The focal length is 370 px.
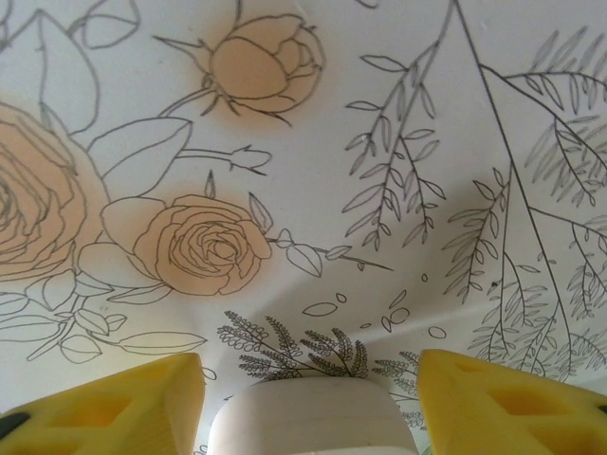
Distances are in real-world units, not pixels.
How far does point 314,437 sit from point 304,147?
2.65 inches

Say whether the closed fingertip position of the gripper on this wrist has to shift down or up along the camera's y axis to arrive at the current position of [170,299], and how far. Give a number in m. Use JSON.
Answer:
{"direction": "up", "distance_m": 0.019}

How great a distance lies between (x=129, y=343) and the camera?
0.091m

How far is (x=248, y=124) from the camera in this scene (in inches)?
2.68

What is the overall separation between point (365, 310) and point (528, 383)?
0.040 m

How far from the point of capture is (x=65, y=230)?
0.072m

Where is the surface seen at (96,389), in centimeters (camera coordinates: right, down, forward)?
(-4.1, 3.2, 7.2)

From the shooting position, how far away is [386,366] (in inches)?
4.54

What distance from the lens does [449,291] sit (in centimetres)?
10.2

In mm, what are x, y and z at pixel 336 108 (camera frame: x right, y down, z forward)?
(6, -22, 69)

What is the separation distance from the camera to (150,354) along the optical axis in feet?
0.308

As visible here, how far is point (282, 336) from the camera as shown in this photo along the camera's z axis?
99 millimetres

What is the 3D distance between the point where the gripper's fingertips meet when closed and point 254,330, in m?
0.017

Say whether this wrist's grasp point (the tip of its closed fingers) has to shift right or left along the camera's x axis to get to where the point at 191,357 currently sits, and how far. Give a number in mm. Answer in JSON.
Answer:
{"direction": "left", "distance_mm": 28}

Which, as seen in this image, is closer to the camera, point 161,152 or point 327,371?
point 161,152

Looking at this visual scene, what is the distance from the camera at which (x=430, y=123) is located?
0.245 feet

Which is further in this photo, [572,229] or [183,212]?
[572,229]

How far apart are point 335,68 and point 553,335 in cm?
11.7

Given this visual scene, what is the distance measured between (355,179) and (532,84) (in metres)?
0.040

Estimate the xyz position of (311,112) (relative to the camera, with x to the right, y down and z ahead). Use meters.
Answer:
(0.001, -0.021, 0.069)

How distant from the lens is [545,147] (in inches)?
3.26

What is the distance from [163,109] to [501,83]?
65 mm

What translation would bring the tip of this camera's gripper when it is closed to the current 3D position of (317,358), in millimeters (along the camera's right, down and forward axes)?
(2, 2, 14)

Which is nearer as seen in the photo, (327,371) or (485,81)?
(485,81)

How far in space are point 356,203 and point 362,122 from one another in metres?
0.018
